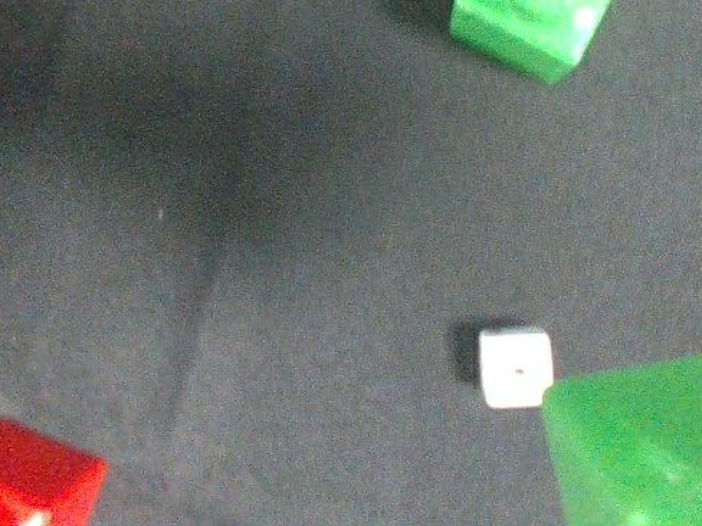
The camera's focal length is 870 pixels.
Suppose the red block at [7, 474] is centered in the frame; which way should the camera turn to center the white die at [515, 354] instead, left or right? right
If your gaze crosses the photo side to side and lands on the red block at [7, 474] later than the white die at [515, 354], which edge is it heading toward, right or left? left
